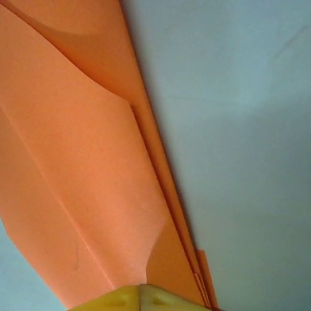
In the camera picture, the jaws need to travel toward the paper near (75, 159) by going up.
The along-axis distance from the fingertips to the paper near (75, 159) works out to 1.6 cm.
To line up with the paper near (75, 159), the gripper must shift left.
